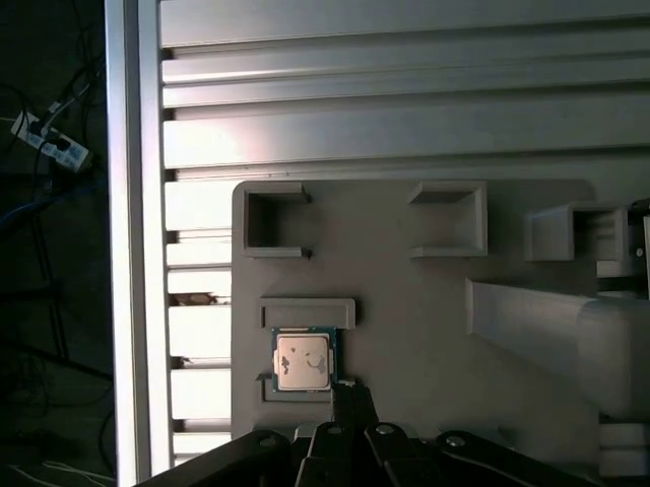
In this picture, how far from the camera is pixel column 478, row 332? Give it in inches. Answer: around 8.9 inches
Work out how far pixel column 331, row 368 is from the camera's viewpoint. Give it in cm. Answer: around 22.9 centimetres
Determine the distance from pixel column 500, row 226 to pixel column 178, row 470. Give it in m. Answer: around 0.213 metres
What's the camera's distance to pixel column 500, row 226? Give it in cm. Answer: around 23.8 centimetres
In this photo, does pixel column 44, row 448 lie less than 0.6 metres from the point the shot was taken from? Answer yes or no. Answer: no
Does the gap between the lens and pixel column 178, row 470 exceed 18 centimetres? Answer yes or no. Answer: no
